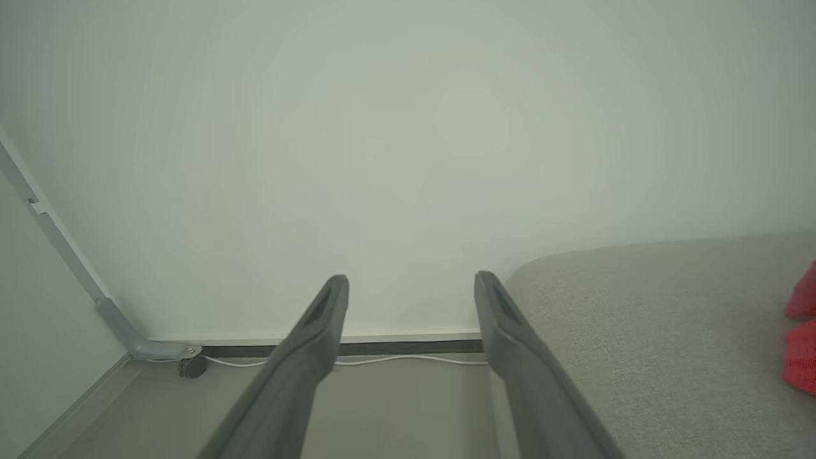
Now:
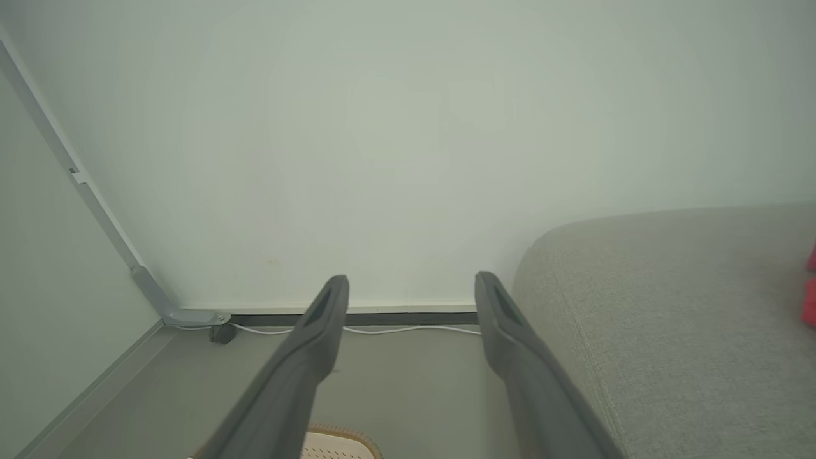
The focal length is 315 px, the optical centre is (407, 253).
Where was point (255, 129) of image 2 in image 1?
[224, 157]
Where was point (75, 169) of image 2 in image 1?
[34, 199]
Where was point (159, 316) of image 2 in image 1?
[126, 350]
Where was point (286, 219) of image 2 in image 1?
[259, 248]
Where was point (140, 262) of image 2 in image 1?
[105, 294]
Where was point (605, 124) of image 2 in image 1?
[583, 152]
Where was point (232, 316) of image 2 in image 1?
[203, 348]
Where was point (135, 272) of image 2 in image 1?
[99, 304]
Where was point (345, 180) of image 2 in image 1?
[320, 208]
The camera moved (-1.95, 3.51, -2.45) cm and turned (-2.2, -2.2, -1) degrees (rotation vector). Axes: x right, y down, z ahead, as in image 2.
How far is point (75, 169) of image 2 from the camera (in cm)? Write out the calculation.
Match in image 1: (34, 199)
Lens distortion: too large to triangulate
Depth by eye ≈ 69.1 cm
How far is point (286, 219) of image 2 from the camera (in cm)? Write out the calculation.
Match in image 1: (259, 248)
Lens distortion: small
Without the rotation = (259, 248) rotated by (2.2, 2.2, 1) degrees = (274, 234)
Disparity in y = 234 − 219 = 15 px
Pixels from centre = 234 − 253 = -19 px
Depth = (focal length × move down − pixels from centre × move ahead) ÷ disparity = (315 × 3.51 − (-19) × (-2.45)) ÷ 15 = (1105.65 − 46.55) ÷ 15 = 1059.1 ÷ 15 = 70.6 cm
